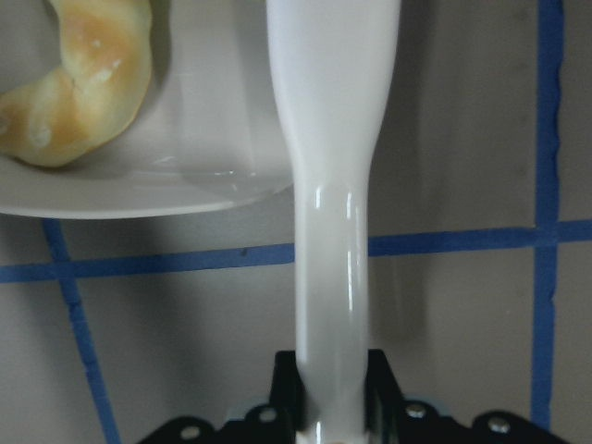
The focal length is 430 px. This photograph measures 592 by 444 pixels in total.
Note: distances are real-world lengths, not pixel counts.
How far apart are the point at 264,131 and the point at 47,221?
0.12 m

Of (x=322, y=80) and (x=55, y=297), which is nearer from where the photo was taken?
(x=322, y=80)

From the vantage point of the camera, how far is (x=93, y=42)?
0.561ft

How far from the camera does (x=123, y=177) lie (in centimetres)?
20.1

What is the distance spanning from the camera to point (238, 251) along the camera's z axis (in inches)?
8.21

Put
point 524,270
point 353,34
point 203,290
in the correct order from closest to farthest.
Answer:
point 353,34 → point 524,270 → point 203,290

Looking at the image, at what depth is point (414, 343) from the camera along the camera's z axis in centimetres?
21.2

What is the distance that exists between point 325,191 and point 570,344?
154 mm

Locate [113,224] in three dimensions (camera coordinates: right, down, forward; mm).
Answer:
(-94, 3, 214)

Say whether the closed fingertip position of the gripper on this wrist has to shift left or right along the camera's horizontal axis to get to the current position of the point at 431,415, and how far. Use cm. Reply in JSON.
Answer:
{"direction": "right", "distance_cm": 2.3}

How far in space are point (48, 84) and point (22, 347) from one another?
0.15 meters

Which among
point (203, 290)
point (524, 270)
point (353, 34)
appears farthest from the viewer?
point (203, 290)

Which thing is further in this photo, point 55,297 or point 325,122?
point 55,297

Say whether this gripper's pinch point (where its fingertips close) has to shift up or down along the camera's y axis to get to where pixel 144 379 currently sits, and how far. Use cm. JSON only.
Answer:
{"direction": "down", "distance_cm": 2.9}

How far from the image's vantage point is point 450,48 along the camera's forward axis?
0.570 feet

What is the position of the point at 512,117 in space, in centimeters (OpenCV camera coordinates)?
(8.8, -4.3, 17.8)

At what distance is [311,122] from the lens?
13.4 cm

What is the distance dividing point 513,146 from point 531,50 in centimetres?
3.8

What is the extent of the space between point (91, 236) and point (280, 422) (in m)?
0.15

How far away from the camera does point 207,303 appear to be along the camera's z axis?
219 mm

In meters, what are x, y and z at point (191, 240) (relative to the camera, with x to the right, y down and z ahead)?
(-0.054, 0.011, 0.211)

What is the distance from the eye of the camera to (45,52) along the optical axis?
0.19 metres

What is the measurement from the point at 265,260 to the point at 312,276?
75 mm

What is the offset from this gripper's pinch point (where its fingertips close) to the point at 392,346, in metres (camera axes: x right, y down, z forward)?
(0.035, 0.003, 0.054)

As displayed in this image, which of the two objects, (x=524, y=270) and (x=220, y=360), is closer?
(x=524, y=270)

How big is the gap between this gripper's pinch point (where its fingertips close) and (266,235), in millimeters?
74

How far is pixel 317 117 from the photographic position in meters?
0.13
